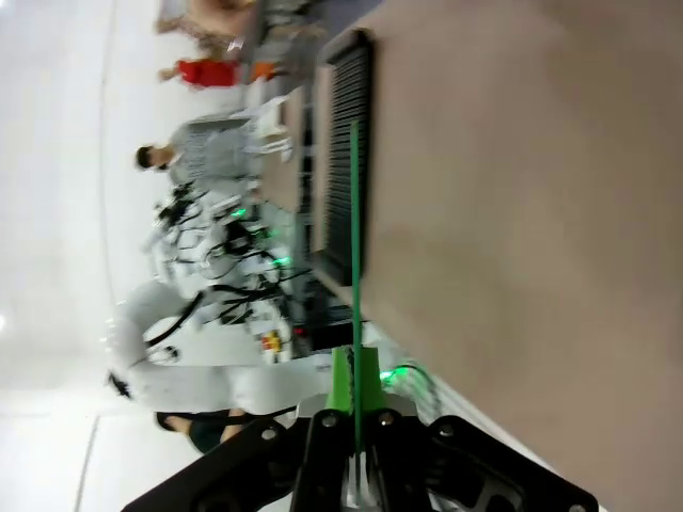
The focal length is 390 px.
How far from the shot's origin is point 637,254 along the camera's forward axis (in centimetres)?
24.2

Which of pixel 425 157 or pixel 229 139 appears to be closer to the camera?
pixel 425 157

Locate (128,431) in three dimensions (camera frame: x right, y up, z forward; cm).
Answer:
(-216.1, -169.6, 319.5)

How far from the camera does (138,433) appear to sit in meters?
3.184

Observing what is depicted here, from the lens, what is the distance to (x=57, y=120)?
3509 millimetres

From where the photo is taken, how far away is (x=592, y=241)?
284 mm

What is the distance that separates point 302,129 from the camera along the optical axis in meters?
1.744

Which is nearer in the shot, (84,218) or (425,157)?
(425,157)

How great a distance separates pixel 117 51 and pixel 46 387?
4194 millimetres

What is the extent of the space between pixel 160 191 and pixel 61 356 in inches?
107.44

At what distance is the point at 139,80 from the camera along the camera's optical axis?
3.873m

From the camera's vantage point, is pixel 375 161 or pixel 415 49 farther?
pixel 375 161

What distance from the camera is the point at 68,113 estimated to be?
356.3 cm

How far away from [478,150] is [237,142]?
264.1 centimetres

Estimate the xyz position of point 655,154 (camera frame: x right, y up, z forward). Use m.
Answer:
(0.239, 0.083, 0.214)

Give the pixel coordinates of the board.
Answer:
[344, 171]

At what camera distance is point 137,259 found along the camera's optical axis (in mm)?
4551

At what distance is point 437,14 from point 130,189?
4.768 meters
